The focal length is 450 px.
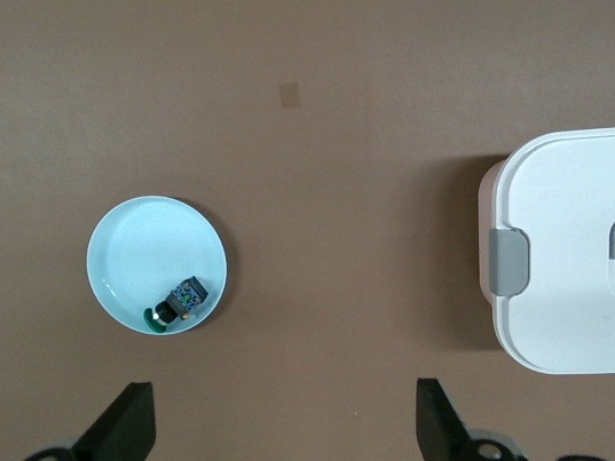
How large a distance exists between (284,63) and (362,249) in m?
0.255

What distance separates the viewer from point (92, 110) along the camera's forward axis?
571 millimetres

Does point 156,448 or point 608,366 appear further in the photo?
point 156,448

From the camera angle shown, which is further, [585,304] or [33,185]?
[33,185]

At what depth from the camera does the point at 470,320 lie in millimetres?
580

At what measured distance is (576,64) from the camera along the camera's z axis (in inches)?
20.54

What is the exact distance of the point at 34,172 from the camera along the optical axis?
0.589m

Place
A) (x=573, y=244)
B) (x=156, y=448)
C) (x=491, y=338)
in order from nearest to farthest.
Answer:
(x=573, y=244) → (x=491, y=338) → (x=156, y=448)

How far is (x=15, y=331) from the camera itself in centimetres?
62.7

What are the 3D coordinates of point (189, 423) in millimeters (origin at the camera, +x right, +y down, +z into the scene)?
(-166, 272, 630)

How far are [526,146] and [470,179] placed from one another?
0.153 m

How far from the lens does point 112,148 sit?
0.576 metres

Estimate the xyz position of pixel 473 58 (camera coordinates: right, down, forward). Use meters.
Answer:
(0.202, -0.209, 0.529)

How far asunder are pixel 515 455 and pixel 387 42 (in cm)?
51.8

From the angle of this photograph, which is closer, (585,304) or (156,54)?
(585,304)

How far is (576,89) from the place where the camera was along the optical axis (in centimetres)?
52.6

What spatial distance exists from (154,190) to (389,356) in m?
0.381

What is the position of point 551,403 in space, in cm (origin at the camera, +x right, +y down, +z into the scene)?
(32.8, 23.2, 59.0)

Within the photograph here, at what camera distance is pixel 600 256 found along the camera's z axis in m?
0.410

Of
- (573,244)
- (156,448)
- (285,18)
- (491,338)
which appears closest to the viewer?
(573,244)

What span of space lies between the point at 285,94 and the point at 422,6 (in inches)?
7.70

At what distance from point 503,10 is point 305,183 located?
0.317 metres

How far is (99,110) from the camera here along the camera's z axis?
0.570 metres
